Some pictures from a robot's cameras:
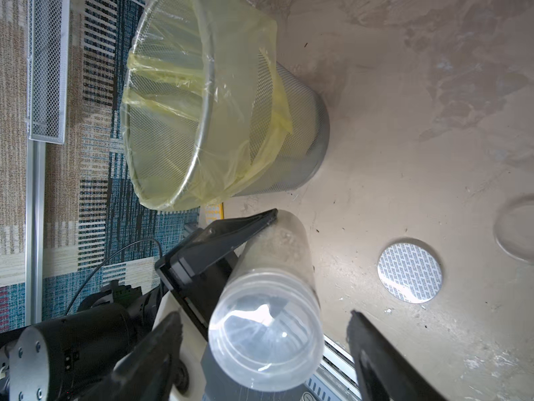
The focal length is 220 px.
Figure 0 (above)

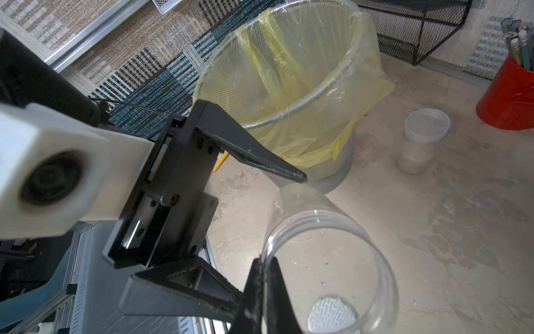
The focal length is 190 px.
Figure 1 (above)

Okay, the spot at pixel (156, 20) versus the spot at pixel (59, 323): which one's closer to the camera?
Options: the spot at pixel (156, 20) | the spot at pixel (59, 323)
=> the spot at pixel (156, 20)
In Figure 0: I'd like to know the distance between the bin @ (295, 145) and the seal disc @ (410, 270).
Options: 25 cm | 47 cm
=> 25 cm
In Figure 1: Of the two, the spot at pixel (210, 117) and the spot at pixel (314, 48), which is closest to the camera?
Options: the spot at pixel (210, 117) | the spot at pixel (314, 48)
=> the spot at pixel (210, 117)
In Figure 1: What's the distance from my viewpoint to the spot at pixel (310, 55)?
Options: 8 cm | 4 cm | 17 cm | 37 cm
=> 37 cm
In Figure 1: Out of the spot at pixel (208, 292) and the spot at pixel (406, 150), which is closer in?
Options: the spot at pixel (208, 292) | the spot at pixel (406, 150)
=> the spot at pixel (208, 292)
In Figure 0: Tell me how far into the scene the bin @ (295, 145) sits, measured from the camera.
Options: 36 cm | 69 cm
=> 36 cm
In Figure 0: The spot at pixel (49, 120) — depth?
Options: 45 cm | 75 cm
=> 45 cm
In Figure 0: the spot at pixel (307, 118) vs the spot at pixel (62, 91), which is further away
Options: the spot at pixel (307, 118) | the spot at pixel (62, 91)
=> the spot at pixel (62, 91)
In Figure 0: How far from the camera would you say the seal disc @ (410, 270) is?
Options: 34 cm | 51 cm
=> 34 cm
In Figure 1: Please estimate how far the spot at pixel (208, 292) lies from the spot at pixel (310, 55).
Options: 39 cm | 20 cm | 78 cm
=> 39 cm
